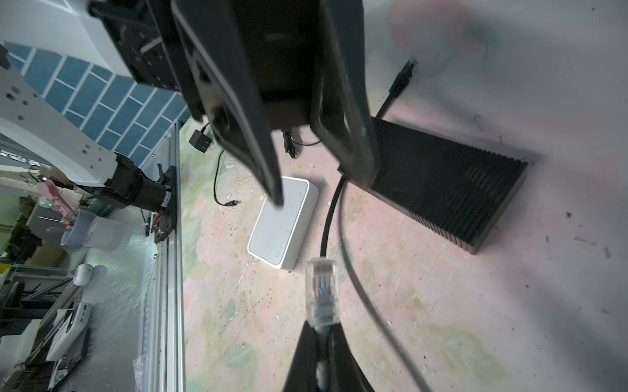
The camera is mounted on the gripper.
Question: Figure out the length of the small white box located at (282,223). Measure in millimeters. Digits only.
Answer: 103

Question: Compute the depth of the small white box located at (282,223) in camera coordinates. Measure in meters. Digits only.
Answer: 0.268

